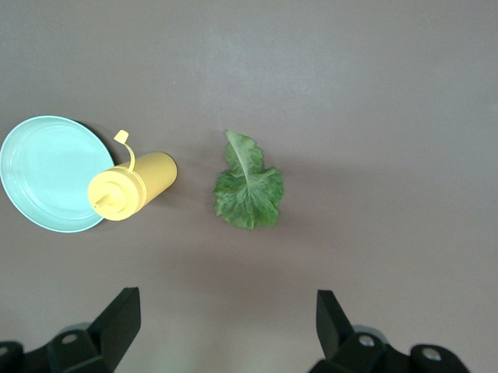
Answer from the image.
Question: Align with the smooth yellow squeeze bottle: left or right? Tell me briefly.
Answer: Left, judging by the image.

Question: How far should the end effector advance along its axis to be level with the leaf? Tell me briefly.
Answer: Something like 33.8 centimeters.

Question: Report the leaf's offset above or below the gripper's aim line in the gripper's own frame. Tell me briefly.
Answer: Offset is 1.3 centimeters up.

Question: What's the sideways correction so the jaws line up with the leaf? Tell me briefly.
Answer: For the leaf: 0.9 centimeters to the right.

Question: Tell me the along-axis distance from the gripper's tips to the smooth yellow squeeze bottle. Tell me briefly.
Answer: 18.9 centimeters more.

